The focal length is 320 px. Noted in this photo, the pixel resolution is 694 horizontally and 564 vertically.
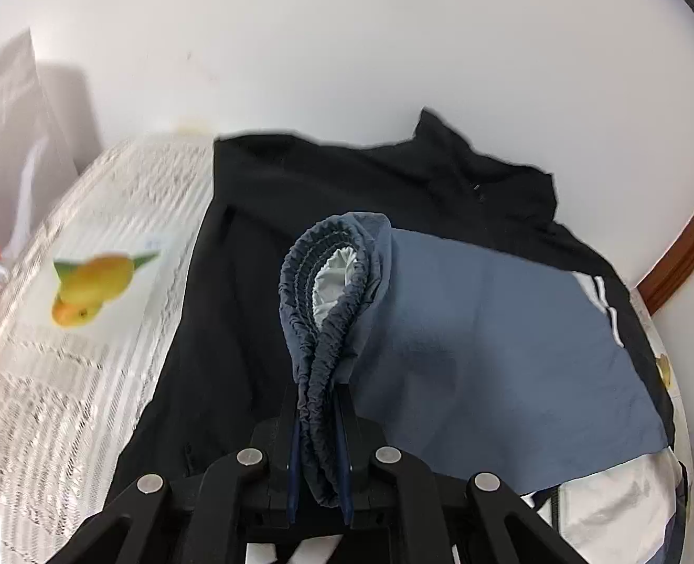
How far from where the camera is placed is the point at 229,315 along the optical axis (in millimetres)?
158

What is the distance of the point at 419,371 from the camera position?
0.493 ft

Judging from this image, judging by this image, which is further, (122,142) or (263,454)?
(122,142)

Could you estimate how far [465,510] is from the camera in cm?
6.0

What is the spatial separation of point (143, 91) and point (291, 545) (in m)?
0.406

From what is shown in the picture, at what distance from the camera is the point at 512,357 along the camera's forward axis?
17.9 cm

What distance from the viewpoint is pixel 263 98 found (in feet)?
0.927

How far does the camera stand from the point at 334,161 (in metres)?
0.264

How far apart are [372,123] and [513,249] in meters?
0.196

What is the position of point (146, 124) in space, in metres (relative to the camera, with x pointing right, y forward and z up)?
(-0.219, 0.281, 0.185)

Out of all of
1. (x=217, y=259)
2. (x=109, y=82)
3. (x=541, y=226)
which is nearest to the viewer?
(x=217, y=259)

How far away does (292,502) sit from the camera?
6.0 cm

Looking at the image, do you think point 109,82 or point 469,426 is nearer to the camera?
point 469,426

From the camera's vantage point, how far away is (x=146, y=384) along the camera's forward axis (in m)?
0.133

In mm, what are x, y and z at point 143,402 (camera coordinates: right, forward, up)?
(-99, 127, -58)

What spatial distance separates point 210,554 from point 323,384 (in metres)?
0.067

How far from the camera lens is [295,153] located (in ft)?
0.811

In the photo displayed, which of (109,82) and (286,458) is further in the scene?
(109,82)

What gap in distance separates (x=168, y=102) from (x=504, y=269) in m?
0.363

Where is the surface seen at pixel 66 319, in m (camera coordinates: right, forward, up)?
(-0.162, 0.133, -0.018)

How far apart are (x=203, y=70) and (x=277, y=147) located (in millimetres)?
136

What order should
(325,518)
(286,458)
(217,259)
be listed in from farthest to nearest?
1. (217,259)
2. (325,518)
3. (286,458)

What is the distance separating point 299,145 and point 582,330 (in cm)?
27.7
